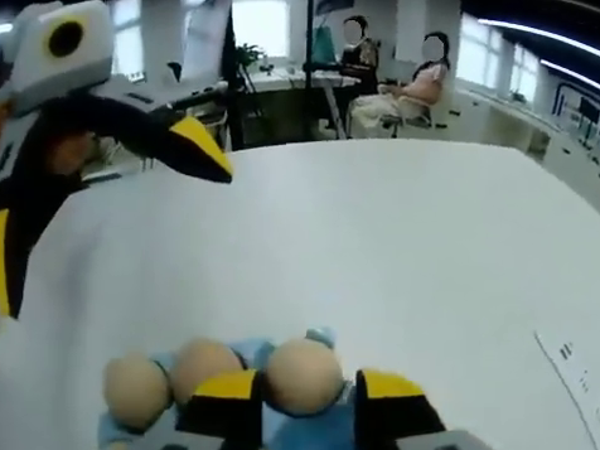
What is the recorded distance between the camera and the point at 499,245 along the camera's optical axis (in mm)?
244

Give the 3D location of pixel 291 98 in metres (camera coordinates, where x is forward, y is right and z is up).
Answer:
(1.769, -0.065, 0.918)

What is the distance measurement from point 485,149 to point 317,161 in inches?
18.94

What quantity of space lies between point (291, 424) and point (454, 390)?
0.371 feet

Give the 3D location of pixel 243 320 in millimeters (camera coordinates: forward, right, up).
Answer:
(182, -42, -70)

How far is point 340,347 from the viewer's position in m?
0.16

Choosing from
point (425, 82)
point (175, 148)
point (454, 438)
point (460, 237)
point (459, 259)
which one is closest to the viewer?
point (454, 438)

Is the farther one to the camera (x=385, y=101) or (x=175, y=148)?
(x=385, y=101)

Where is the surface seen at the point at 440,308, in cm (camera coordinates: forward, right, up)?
(18.5, 11.4, -6.6)

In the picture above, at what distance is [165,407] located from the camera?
0.317 feet

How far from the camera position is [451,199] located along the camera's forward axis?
1.059 ft

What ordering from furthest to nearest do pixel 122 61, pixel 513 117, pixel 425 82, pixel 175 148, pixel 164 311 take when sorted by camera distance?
1. pixel 122 61
2. pixel 513 117
3. pixel 425 82
4. pixel 164 311
5. pixel 175 148

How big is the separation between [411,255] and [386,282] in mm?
47

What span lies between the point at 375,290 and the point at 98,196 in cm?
45.3

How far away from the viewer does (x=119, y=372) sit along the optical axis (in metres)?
0.10

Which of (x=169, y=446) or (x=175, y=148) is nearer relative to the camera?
(x=169, y=446)

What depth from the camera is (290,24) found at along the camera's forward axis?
3083 millimetres

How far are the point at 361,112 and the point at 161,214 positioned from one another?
5.937 feet

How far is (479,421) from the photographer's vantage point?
0.343 ft

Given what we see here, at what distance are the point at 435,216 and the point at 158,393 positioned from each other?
317mm

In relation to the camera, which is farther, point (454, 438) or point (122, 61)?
point (122, 61)

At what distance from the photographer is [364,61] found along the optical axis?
2152mm

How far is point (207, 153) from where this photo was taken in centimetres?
13.1
